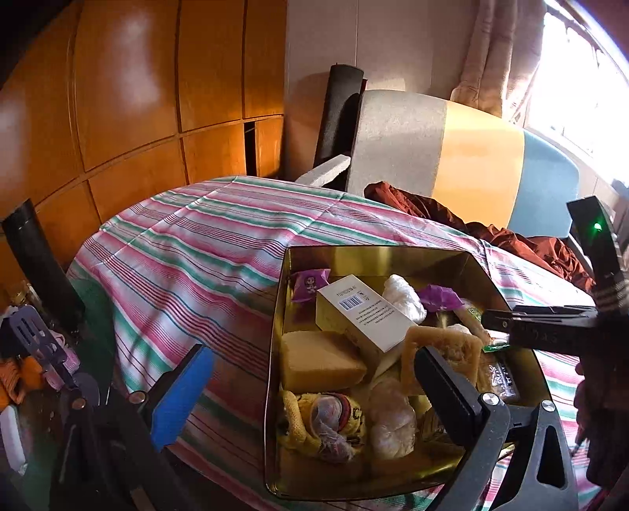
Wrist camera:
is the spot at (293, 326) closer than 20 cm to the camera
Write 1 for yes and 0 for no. 0
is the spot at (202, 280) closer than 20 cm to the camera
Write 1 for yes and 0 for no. 0
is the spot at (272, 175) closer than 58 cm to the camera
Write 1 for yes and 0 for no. 0
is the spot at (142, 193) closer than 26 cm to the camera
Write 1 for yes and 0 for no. 0
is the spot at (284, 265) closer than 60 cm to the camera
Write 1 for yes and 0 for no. 1
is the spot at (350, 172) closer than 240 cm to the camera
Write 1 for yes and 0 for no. 1
